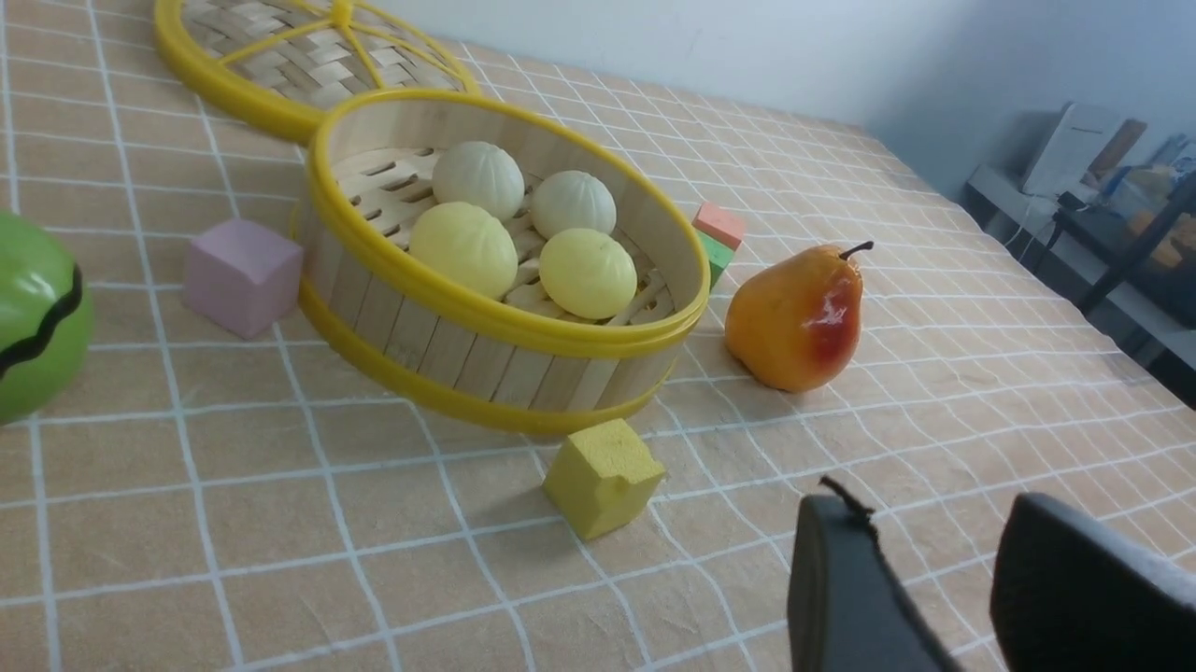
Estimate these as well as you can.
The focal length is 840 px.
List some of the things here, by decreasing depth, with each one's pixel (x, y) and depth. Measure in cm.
- green cube block: [719, 256], 58.3 cm
- woven bamboo steamer lid: [276, 66], 53.1 cm
- red yellow pear: [794, 325], 50.3 cm
- bamboo steamer basket: [520, 363], 38.0 cm
- yellow cube block: [603, 476], 35.9 cm
- pink cube block: [244, 276], 35.7 cm
- green round fruit: [47, 306], 27.1 cm

